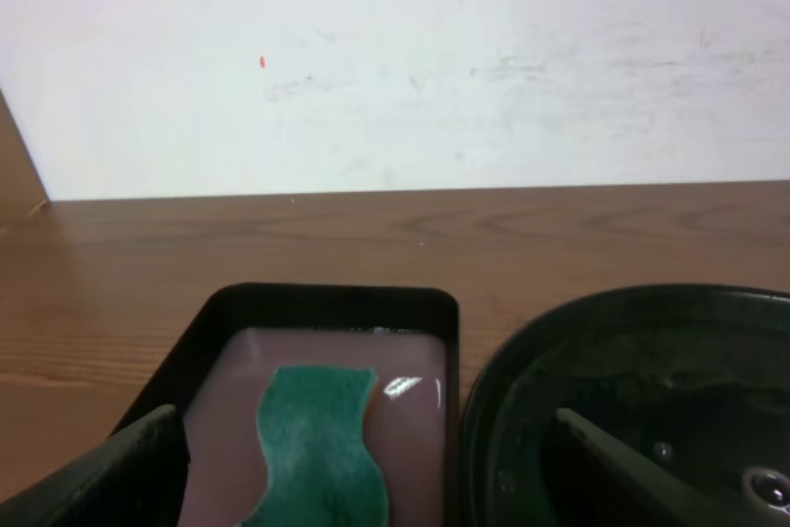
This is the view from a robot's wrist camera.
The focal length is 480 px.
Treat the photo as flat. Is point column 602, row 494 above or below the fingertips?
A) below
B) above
A

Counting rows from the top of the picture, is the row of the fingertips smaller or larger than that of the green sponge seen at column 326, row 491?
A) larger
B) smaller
B

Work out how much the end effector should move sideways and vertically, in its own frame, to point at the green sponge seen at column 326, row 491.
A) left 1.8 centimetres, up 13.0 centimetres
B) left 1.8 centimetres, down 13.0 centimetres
B

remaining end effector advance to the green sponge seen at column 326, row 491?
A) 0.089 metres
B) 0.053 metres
A

